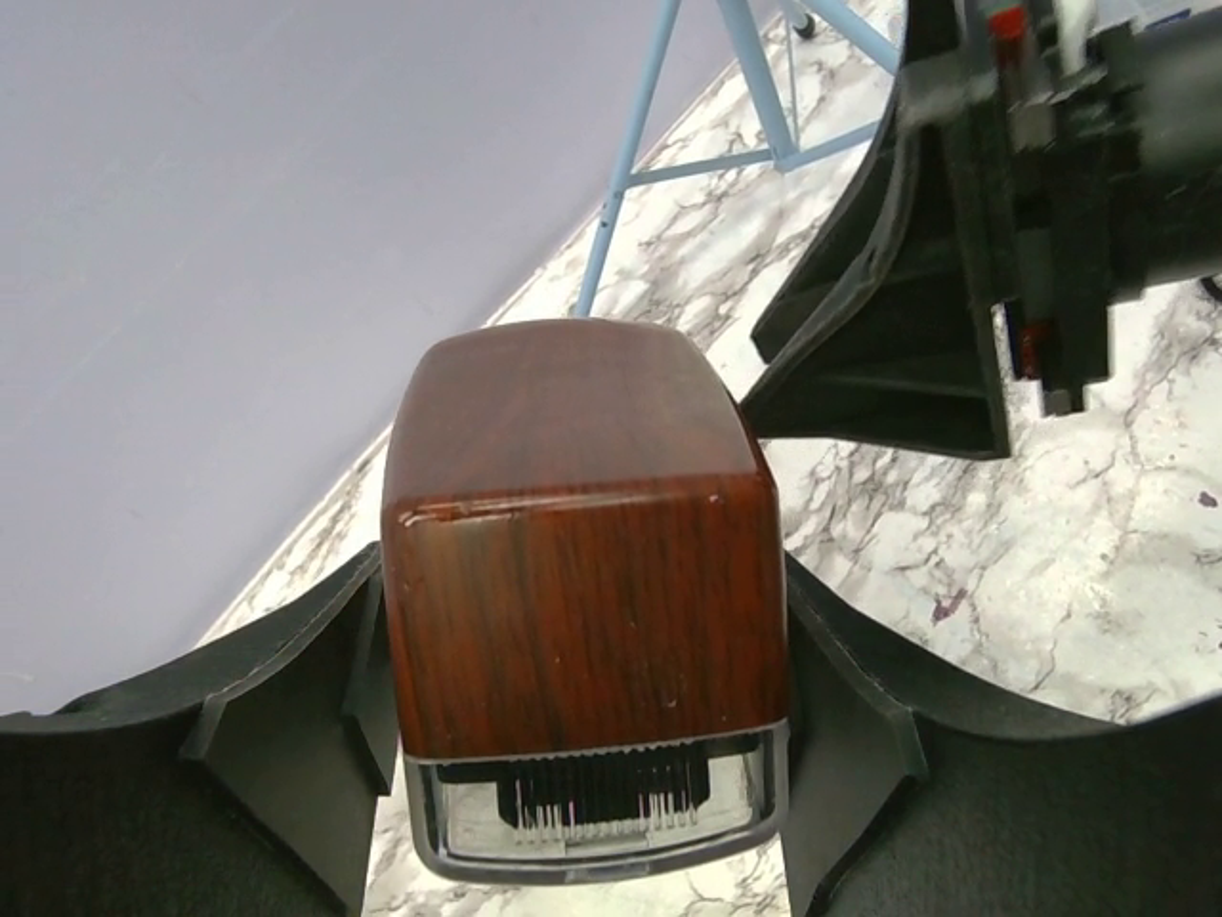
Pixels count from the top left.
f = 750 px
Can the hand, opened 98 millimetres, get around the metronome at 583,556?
Yep
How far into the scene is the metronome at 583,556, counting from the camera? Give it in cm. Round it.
It's roughly 10 centimetres from the lens.
